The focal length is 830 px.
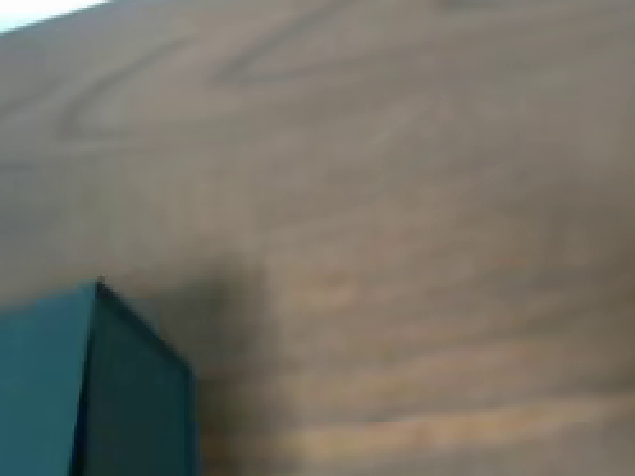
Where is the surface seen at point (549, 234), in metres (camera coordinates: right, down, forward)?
(0.102, -0.002, 0.360)

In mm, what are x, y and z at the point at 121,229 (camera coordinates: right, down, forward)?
(-103, -5, 445)

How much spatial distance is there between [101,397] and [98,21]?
335mm

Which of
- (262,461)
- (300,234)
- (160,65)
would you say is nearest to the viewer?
(262,461)

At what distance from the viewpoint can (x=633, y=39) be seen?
1.323 ft

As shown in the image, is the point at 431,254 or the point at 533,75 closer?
the point at 431,254

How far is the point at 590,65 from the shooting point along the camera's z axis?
0.40 meters

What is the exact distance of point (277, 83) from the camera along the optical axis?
1.536ft

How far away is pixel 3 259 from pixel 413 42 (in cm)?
25.3

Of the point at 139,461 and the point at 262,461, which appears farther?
the point at 262,461

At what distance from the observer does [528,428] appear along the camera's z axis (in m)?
0.32

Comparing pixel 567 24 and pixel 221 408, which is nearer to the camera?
pixel 221 408

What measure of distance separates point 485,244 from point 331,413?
0.10 meters

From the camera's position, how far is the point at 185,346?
1.281 feet

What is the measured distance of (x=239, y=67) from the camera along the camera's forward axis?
0.49 m

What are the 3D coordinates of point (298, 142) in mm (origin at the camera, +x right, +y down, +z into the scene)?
(-9, -51, 438)

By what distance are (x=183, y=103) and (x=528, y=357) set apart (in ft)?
0.84

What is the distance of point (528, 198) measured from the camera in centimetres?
37.3

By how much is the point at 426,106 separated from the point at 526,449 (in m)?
0.18

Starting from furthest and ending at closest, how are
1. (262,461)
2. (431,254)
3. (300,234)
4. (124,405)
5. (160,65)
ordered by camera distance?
(160,65) > (300,234) > (431,254) > (262,461) > (124,405)

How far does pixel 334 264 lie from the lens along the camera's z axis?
389mm

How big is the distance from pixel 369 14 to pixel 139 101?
0.14 m

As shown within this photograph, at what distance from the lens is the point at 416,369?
0.35 m
